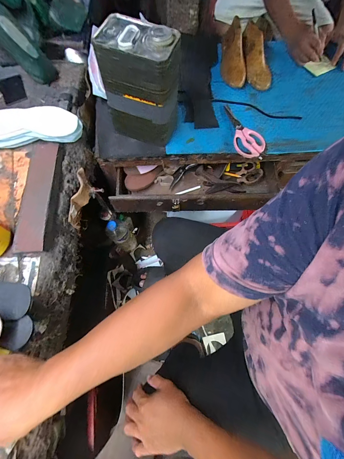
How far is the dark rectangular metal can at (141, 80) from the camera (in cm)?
51.9
